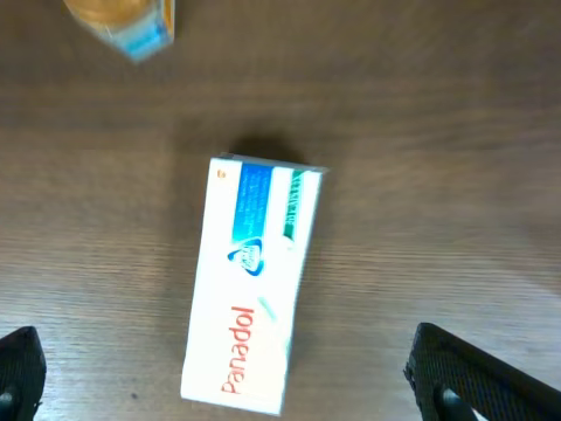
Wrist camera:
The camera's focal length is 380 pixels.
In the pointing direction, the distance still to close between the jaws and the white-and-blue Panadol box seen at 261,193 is 3.4 in.
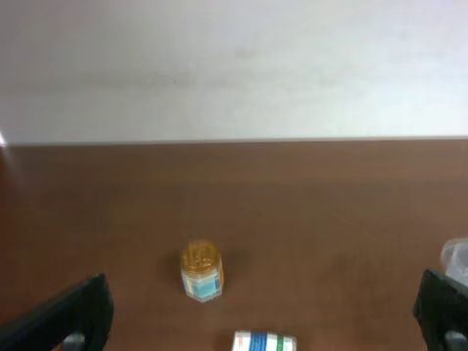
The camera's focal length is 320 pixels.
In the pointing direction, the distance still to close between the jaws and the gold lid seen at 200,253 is 7.2 in.
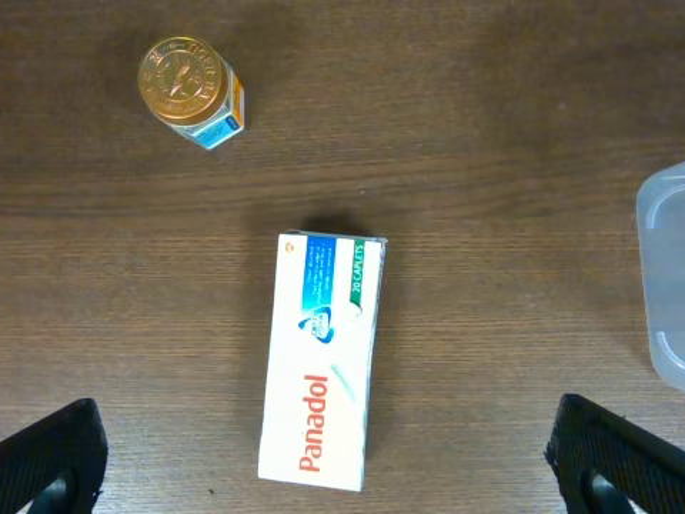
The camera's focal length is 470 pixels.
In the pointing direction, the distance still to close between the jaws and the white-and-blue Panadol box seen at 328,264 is 5.0 in.
